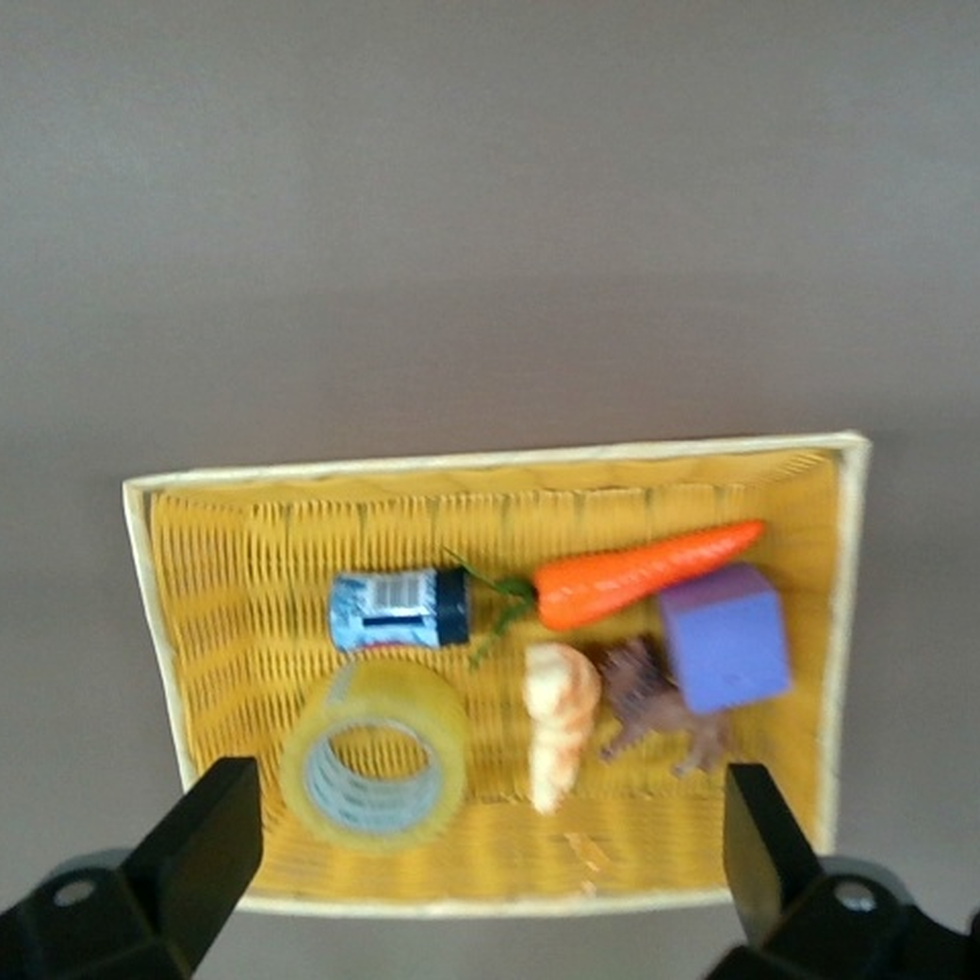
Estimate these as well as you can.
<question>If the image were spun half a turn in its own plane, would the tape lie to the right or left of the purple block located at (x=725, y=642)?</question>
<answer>right</answer>
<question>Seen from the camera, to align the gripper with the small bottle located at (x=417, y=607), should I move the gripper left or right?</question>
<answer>left</answer>
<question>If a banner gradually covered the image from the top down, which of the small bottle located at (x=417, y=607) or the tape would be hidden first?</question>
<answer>the small bottle</answer>
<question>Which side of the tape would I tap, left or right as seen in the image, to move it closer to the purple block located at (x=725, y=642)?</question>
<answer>left</answer>
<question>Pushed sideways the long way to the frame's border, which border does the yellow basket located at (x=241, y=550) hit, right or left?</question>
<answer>right</answer>
